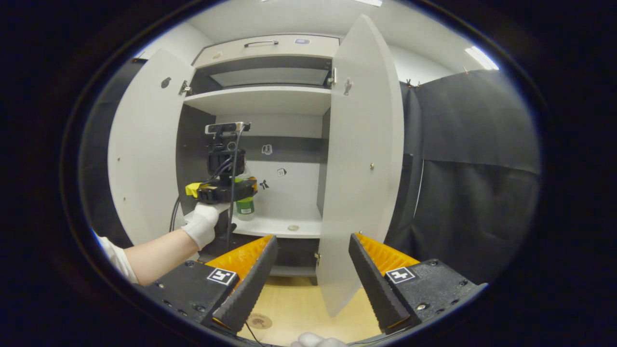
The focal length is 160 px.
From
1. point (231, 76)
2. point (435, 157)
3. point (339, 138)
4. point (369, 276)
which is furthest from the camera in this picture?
point (435, 157)

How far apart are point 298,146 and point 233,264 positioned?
55.8 cm

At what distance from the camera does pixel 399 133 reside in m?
0.13

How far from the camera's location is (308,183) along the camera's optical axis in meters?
0.63

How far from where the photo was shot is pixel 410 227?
3.294 feet

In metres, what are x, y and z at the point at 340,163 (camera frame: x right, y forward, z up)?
(0.062, 0.302, 0.031)

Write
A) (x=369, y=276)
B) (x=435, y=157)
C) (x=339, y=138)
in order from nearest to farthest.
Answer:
(x=369, y=276), (x=339, y=138), (x=435, y=157)

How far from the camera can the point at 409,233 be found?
1013 millimetres

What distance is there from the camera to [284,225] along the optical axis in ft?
1.57

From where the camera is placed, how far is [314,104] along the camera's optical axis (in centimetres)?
45.2

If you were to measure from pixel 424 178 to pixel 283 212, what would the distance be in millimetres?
1016

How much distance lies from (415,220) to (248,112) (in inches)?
53.87

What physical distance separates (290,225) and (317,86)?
0.66 metres

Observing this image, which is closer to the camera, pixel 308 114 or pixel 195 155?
pixel 195 155

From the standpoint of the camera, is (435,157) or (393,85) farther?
(435,157)

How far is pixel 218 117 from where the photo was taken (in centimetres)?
54.1

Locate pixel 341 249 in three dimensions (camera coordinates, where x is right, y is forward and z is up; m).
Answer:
(0.062, 0.260, -0.156)

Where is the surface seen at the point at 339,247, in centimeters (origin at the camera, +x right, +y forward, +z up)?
(6.1, 27.2, -15.8)

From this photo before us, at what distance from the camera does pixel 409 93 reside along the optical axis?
0.83m

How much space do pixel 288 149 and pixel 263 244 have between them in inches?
20.31

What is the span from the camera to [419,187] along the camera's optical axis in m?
0.94

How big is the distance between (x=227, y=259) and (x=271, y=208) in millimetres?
529

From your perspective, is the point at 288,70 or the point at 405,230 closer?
the point at 288,70
